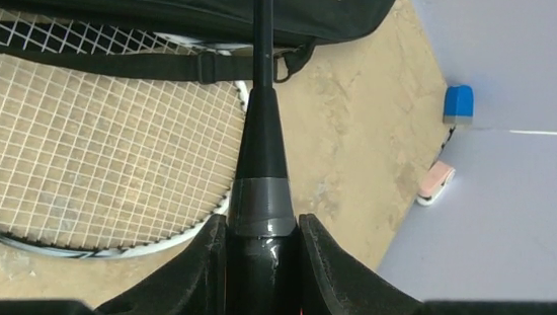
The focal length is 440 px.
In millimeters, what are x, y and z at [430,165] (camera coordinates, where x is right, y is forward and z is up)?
(206, 599, -11)

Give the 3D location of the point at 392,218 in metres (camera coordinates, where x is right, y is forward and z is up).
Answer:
(0.141, 0.548, -0.076)

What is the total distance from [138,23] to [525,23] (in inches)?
16.67

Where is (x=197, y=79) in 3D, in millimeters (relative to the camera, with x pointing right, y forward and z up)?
(-62, 337, 59)

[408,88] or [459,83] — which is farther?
[459,83]

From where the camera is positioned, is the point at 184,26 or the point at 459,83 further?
the point at 459,83

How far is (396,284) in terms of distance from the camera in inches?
22.09

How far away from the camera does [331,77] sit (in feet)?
1.471

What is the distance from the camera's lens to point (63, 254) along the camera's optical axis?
0.931ft

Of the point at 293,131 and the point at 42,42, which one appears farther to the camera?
the point at 293,131

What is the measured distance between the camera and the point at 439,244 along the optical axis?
0.568 meters

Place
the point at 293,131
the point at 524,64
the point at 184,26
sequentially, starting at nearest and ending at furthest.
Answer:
the point at 184,26 → the point at 293,131 → the point at 524,64

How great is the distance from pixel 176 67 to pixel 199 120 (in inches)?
1.80

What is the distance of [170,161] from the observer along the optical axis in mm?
335

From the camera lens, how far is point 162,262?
0.339 m

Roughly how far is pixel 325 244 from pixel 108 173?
0.765ft

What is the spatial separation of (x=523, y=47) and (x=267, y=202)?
1.647ft

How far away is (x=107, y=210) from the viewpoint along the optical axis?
0.305 m

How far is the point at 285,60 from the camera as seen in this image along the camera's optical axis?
0.377m

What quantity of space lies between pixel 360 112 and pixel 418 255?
0.218 m

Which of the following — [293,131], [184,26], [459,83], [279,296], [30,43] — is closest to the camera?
[279,296]

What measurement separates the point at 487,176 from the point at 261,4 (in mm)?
533

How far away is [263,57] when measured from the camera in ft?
0.504
